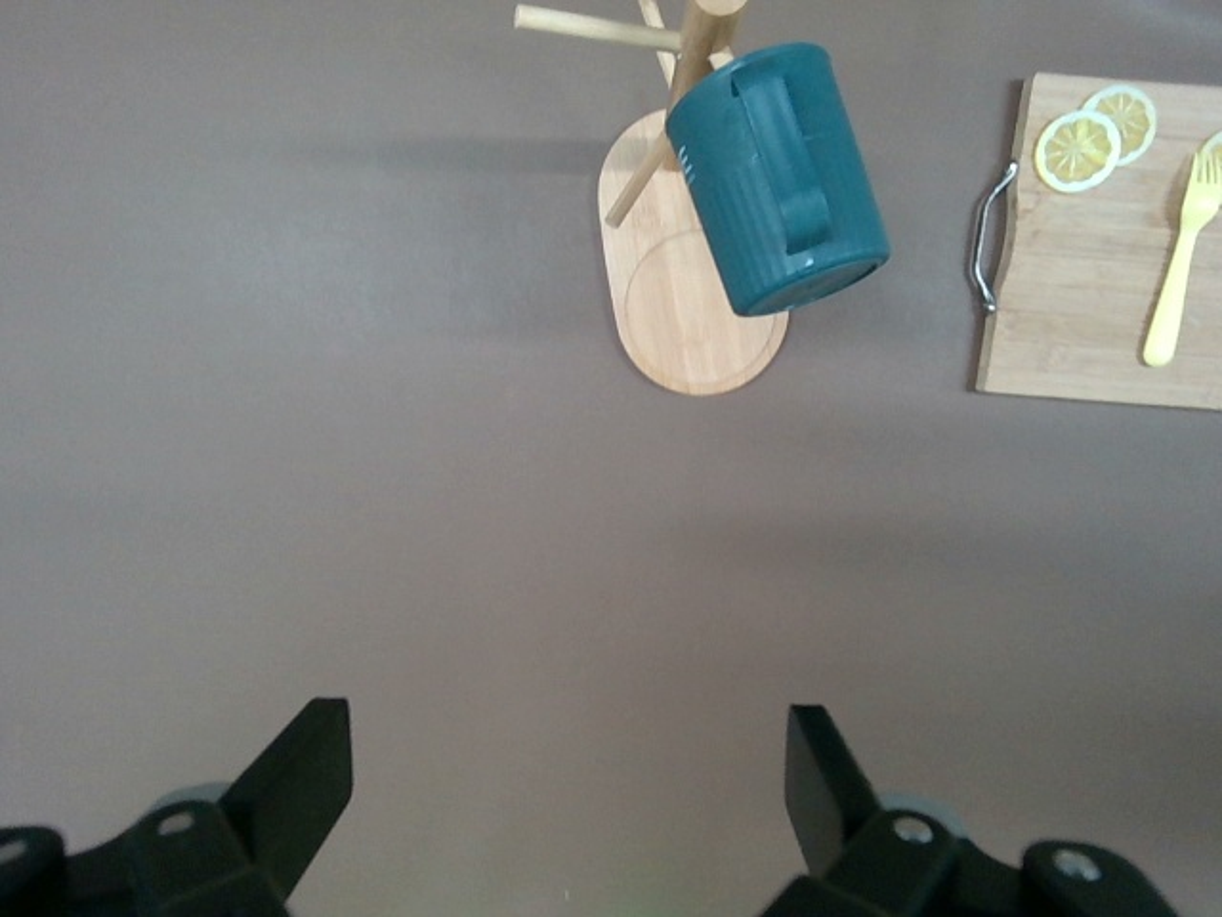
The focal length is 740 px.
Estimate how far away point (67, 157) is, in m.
0.575
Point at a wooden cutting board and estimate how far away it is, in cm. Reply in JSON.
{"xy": [1083, 256], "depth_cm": 57.0}
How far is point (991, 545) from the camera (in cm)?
62.5
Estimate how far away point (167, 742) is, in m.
0.660
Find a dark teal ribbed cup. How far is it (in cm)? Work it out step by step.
Pixel: (760, 132)
Endpoints: (696, 206), (857, 152)
Span in the image = √((857 − 696)² + (206 − 152)²) = 170 px
Physical span ≈ 7.1 cm
Distance from the camera = focal length × physical span / span in the image = 740 × 7.1 / 170 = 30.9 cm
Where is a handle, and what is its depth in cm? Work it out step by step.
Pixel: (760, 86)
Endpoints: (754, 64), (813, 246)
Span in the image = √((813 − 754)² + (246 − 64)²) = 191 px
Physical span ≈ 7.5 cm
Distance from the camera = focal length × physical span / span in the image = 740 × 7.5 / 191 = 29.1 cm
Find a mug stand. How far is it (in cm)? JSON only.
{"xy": [684, 339], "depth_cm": 58.9}
